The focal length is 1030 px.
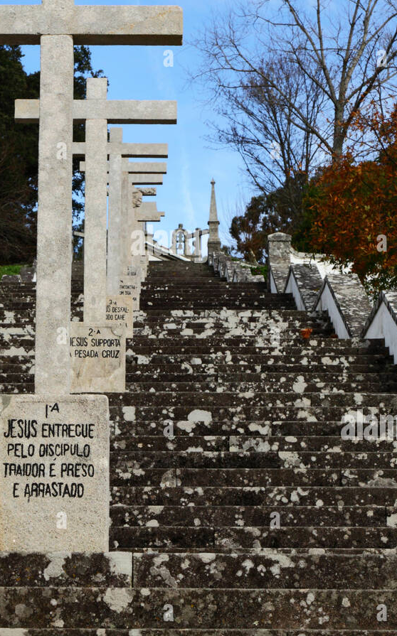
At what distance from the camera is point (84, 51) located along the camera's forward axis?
3605cm

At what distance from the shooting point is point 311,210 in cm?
2318

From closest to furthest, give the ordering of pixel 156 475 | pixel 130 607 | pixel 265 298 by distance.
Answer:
pixel 130 607 < pixel 156 475 < pixel 265 298

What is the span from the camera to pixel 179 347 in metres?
10.6

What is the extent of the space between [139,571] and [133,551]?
0.81 meters

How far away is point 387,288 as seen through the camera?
52.3 feet

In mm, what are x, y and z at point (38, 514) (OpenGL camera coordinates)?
(-750, -924, -4834)

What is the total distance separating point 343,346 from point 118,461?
185 inches

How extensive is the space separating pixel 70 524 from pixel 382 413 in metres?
3.11

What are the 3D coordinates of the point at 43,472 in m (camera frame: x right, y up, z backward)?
(-0.74, -0.73, -4.87)

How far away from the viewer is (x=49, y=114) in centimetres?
530

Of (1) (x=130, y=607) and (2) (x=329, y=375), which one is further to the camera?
(2) (x=329, y=375)

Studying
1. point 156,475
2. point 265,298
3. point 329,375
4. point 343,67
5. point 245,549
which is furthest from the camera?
point 343,67

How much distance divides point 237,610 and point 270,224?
36.8m

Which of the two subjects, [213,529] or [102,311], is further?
[102,311]

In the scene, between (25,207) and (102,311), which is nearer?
(102,311)

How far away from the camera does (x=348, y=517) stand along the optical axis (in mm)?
5754

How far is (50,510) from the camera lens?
483cm

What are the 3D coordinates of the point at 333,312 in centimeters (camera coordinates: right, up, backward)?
(162, 7, -1240)

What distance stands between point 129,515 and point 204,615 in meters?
1.56

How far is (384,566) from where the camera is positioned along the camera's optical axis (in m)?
4.57

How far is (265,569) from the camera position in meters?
4.61

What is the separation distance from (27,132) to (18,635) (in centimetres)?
3260
